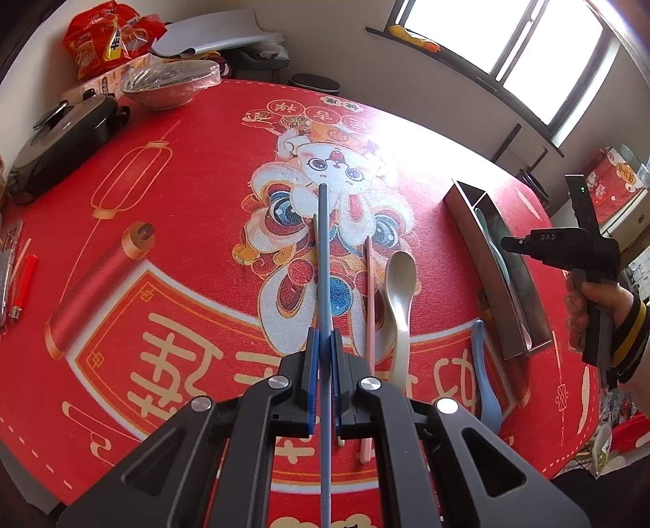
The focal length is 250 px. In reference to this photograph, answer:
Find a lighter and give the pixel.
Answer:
(24, 284)

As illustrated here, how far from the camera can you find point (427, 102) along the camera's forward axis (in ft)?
3.343

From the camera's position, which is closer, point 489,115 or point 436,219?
point 436,219

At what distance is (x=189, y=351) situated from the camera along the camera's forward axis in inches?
6.70

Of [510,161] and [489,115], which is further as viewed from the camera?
[510,161]

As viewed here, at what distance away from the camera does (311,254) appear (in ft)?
0.805

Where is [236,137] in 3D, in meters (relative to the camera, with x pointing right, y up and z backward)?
(-0.128, 0.197, -0.317)

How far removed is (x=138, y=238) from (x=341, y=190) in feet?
0.802

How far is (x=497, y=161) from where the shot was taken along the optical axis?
48.26 inches

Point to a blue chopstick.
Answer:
(324, 260)

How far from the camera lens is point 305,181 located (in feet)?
0.981

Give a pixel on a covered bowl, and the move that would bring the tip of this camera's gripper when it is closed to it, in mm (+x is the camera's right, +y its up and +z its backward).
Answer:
(171,87), offset (-247, 332, -138)

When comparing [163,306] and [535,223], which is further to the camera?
[535,223]

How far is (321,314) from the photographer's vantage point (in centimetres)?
13.4

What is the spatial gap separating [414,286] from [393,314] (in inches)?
1.70

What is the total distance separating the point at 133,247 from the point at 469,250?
1.361ft

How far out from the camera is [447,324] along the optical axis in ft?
0.801

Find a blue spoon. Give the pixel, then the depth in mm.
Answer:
(484, 374), 213 mm

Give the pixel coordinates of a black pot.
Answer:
(61, 142)

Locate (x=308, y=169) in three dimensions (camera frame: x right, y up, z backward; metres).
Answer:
(-0.020, 0.133, -0.313)

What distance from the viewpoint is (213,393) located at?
15.9 cm

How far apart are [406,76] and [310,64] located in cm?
47.3

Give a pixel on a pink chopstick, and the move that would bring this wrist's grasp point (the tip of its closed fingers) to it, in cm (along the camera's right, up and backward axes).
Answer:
(370, 309), offset (4.3, -0.1, -9.4)
